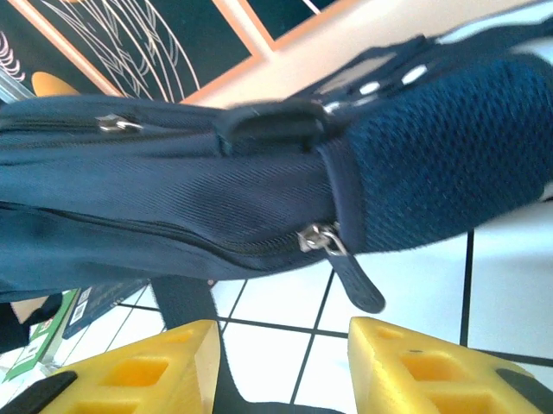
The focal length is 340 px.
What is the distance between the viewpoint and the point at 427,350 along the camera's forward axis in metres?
0.070

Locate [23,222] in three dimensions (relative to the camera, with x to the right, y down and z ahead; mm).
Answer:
(-94, 5, 126)

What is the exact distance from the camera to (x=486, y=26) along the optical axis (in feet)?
0.793

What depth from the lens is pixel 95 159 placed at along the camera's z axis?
117 millimetres

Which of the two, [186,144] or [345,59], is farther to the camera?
[345,59]

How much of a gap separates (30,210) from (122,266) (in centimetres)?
4.1

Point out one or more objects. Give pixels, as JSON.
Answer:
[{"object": "dark strap", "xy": [186, 302]}]

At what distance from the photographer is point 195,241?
116mm

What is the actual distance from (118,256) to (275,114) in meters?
0.076

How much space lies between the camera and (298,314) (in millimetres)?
268

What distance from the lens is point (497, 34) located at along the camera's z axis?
0.231 m

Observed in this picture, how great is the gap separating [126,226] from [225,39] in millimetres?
432

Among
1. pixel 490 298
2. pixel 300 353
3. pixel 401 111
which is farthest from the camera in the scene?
pixel 300 353

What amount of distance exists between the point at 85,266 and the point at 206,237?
0.173 feet

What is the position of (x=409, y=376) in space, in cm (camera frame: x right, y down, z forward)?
(2.4, 3.0, 6.1)

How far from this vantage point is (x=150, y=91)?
617 millimetres

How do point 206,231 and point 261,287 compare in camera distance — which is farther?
point 261,287

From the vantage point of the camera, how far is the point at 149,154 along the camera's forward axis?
0.114 metres
